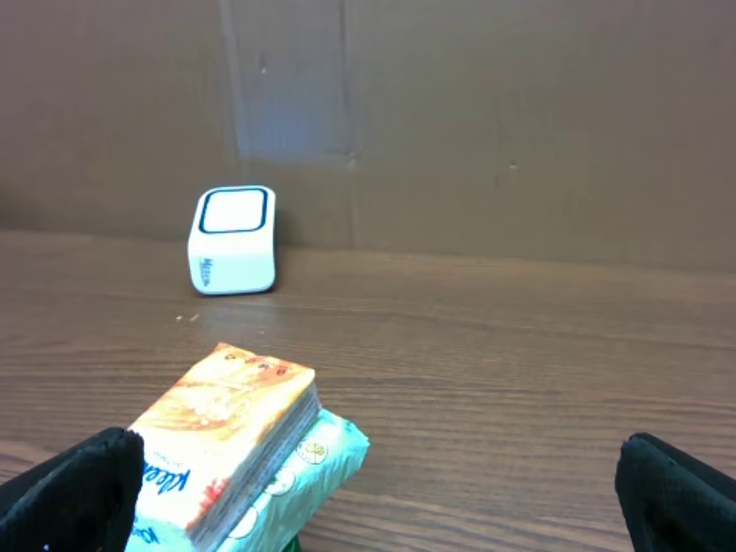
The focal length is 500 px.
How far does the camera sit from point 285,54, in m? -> 0.571 metres
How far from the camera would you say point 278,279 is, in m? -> 0.581 metres
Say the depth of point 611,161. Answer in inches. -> 21.1 inches
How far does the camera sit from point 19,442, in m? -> 0.359 metres
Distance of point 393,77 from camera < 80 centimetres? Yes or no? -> yes
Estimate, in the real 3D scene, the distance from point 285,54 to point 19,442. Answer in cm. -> 45.6 centimetres
